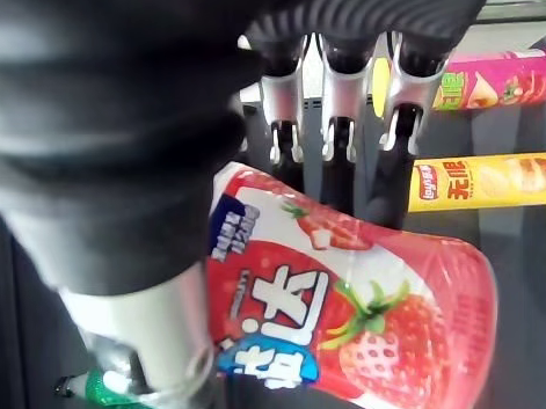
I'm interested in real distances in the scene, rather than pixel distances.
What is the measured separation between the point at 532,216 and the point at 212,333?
53.7 cm

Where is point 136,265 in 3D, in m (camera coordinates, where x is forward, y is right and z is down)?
(0.063, -0.024, 0.011)

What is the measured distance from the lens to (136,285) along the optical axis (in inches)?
2.56

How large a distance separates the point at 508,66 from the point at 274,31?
467 millimetres

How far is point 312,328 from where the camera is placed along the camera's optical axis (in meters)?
0.094

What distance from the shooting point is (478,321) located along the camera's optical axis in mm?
94

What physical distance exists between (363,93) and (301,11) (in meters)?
0.080

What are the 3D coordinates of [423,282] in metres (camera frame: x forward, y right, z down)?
(0.097, 0.042, 0.022)

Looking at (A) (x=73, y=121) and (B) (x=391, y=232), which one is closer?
(A) (x=73, y=121)

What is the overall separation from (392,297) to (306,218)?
0.032m

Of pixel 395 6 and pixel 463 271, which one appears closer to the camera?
pixel 395 6

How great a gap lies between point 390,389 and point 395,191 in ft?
0.242

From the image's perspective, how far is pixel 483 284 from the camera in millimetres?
98

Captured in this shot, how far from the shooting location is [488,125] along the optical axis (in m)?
0.567

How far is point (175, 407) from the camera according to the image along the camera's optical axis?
82mm

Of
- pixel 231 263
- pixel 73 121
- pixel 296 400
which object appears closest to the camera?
pixel 73 121

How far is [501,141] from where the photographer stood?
0.539 meters

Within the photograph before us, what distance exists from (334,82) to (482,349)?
10.3 cm

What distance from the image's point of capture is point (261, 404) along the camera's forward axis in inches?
25.37

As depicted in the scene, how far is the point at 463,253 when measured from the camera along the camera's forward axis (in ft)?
0.334

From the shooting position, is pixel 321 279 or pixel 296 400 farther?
pixel 296 400

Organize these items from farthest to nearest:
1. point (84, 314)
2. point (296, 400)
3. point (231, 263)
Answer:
point (296, 400), point (231, 263), point (84, 314)

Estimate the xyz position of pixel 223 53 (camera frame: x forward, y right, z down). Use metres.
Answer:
(0.054, -0.008, -0.023)
